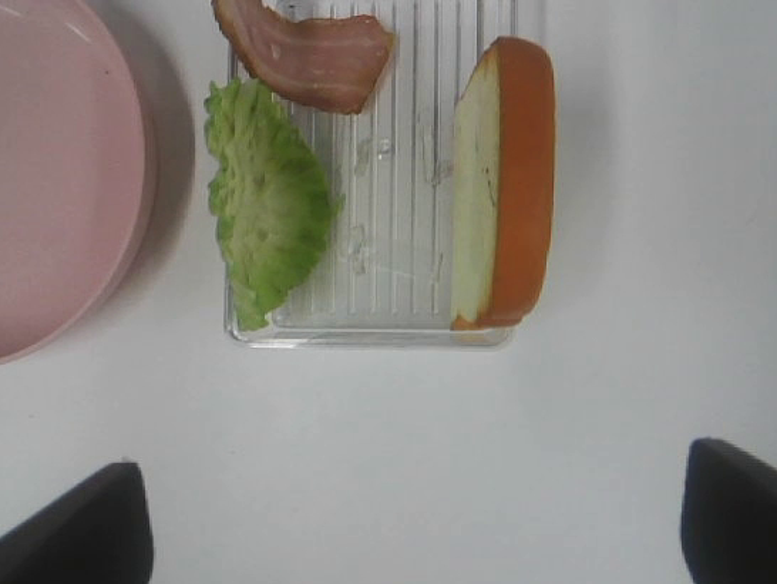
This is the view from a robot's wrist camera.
Query: Compared to the plate located at 51,170, does the bacon lie to the left or the right in this wrist-camera image?
Result: right
Query: Moving 4.8 in along the pointing direction, do the gripper's fingertips overshoot the plate located at 51,170? Write 1 for yes and 0 for no.
Result: 0
Query: As seen in the frame, should the bacon be carried up or down to reach the plate located at 51,170?
Result: down
